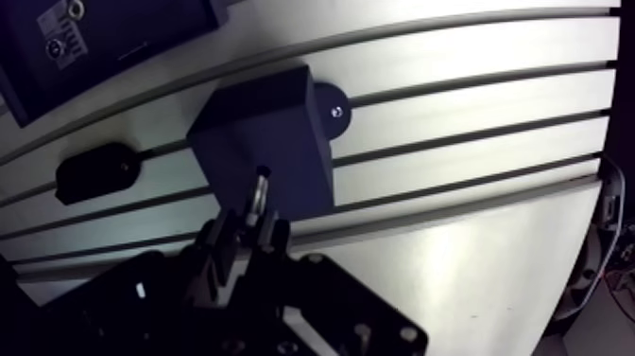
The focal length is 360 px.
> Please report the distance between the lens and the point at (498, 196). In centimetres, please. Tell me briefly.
Somewhere near 32.3 cm.
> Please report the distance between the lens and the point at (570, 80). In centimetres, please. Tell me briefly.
Somewhere near 24.6 cm.
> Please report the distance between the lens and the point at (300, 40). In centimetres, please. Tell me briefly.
Somewhere near 23.7 cm.
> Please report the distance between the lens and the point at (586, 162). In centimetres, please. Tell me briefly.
Somewhere near 29.6 cm.
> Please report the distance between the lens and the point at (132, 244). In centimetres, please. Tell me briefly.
Somewhere near 37.0 cm.
